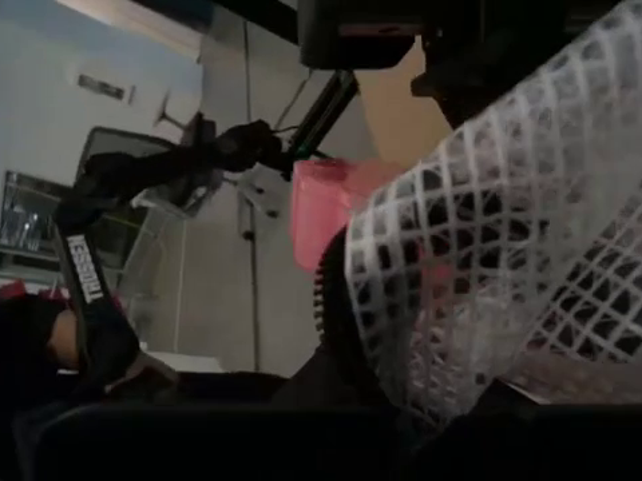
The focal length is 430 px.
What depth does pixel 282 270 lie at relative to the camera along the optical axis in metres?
2.56

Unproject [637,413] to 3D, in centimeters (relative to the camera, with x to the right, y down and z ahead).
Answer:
(2.6, 1.5, 3.5)

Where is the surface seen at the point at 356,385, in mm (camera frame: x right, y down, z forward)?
(5, 21, 64)

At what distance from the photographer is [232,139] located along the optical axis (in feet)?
2.57

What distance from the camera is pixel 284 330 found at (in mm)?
2341

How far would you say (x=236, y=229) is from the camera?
3446 millimetres

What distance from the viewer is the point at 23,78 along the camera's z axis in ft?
13.07

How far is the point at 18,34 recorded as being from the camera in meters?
3.90

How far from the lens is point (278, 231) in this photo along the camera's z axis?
2763mm

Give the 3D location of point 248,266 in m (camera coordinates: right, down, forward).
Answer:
(-0.504, 0.181, 3.040)

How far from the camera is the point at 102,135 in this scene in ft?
8.03

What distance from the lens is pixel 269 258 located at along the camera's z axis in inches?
108.93
